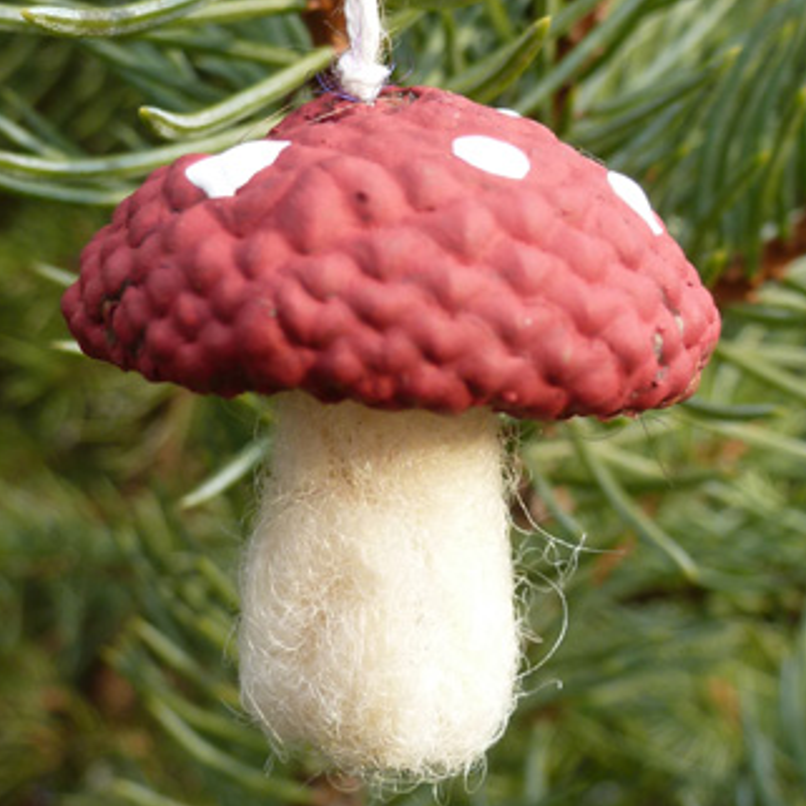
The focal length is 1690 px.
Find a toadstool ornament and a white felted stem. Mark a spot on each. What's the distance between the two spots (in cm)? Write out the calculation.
Toadstool ornament: pixel (395, 385), depth: about 11.0 cm
White felted stem: pixel (382, 591), depth: about 12.5 cm
Difference across the image: about 1.6 cm
Depth difference = 12.5 - 11.0 = 1.5 cm
Straight-line distance = sqrt(difference across the image^2 + depth difference^2) = sqrt(1.6^2 + 1.5^2) = 2.2 cm
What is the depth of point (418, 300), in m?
0.110
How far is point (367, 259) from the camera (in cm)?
11.0
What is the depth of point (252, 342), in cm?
10.9
